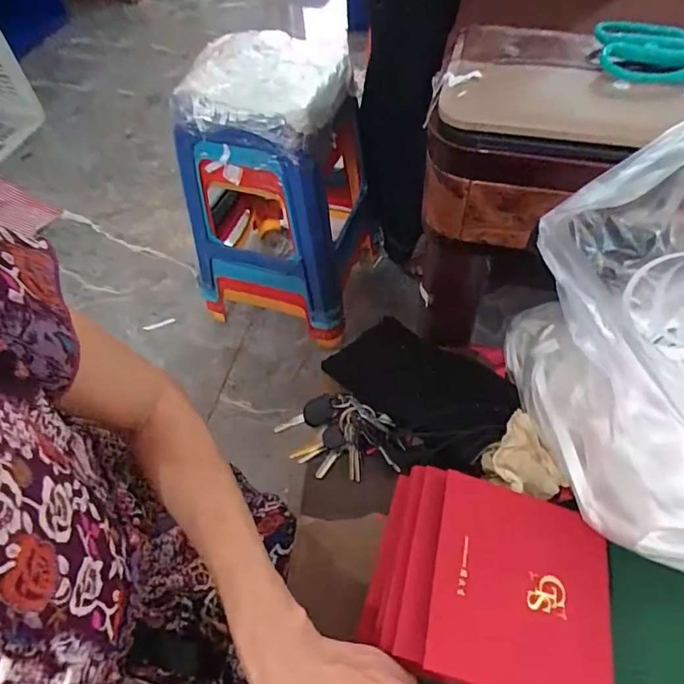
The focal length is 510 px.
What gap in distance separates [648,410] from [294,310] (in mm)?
852

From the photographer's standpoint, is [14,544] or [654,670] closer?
[14,544]

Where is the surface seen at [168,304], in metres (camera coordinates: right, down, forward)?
(-0.436, -0.095, 1.274)

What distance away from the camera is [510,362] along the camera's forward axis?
0.54m

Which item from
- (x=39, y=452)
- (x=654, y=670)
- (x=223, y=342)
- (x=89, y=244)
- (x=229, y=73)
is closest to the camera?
(x=39, y=452)

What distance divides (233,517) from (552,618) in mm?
249

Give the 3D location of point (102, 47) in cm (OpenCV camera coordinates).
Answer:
(-104.0, -127.7, 220.8)

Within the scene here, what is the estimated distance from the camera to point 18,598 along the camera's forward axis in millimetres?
269

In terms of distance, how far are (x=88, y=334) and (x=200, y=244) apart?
73.1cm

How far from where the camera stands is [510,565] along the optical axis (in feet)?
1.27

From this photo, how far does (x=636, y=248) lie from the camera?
1.136ft

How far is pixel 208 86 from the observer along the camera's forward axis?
918 millimetres

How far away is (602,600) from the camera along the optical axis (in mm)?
385

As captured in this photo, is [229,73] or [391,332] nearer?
[391,332]

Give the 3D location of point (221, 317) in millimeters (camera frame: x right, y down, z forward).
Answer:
(-290, -58, 1228)

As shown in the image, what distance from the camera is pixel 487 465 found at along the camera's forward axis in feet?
1.53

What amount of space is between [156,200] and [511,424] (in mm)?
1467

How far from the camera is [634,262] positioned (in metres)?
0.35

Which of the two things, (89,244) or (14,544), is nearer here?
(14,544)

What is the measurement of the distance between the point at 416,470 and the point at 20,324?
1.024 feet

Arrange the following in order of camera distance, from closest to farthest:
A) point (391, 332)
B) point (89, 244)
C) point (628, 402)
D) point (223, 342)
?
point (628, 402) < point (391, 332) < point (223, 342) < point (89, 244)

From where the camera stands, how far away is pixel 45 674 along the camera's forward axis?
29.4 centimetres

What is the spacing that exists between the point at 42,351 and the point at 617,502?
16.05 inches
